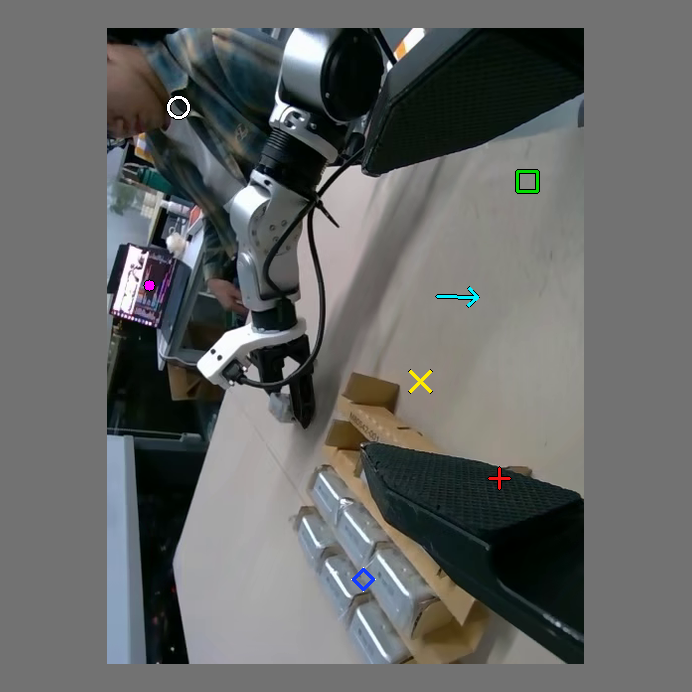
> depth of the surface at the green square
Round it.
28cm.
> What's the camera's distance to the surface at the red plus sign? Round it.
8cm.
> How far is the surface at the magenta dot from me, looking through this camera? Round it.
153cm.
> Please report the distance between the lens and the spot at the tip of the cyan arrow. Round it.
30cm.
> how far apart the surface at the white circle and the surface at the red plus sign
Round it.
98cm.
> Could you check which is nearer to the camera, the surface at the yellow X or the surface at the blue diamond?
The surface at the blue diamond.
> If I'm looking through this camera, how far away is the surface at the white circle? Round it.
81cm.
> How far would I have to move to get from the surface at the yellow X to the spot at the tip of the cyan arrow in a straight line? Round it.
8cm.
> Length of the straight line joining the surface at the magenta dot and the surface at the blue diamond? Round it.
154cm.
